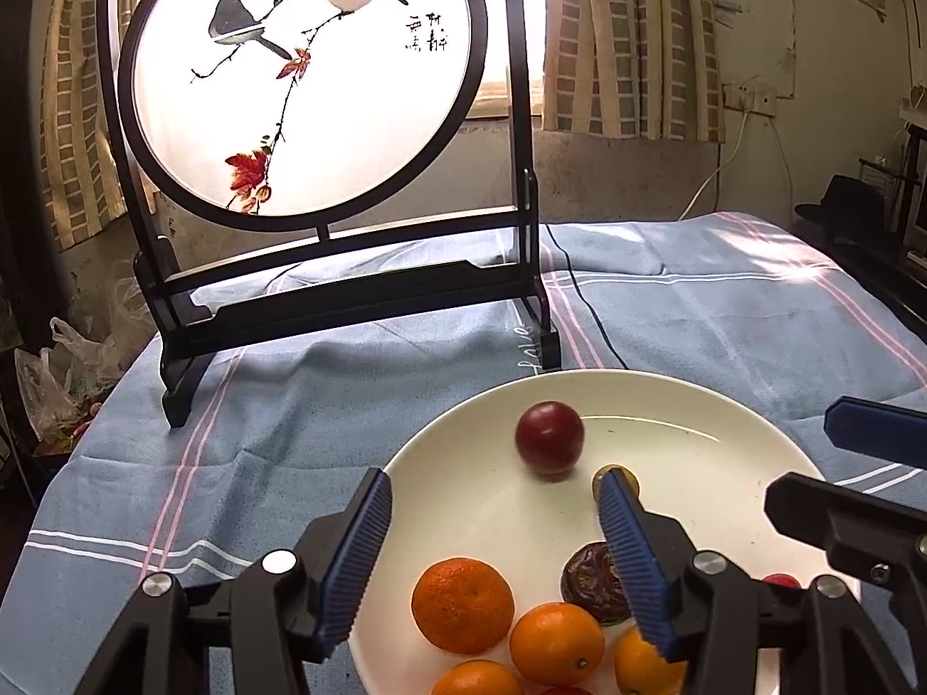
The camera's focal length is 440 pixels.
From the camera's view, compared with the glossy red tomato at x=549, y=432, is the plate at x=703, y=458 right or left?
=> right
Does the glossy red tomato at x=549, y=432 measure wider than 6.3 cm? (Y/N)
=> N
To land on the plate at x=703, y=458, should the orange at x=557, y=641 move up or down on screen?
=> up
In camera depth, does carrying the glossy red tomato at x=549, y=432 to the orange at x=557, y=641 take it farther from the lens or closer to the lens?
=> closer
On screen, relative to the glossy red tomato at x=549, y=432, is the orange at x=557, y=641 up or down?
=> down
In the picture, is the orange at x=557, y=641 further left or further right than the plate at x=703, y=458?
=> left
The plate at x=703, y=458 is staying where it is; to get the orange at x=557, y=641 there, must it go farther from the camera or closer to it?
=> farther
